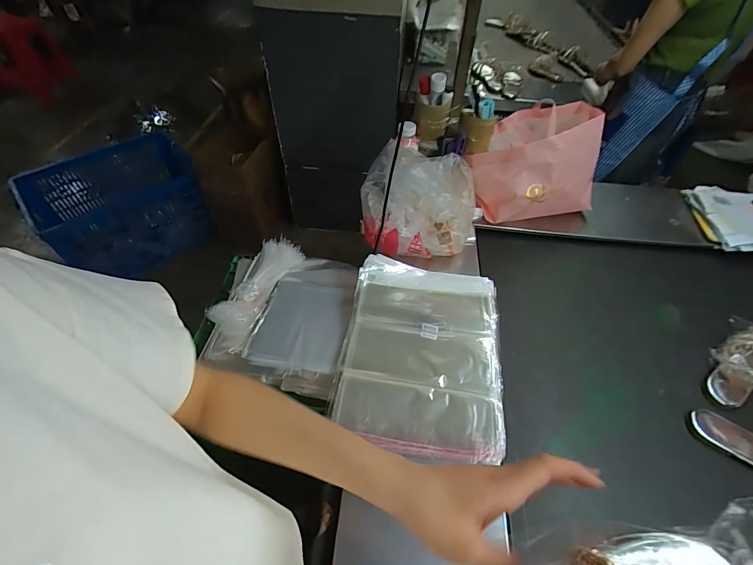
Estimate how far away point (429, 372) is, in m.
0.654
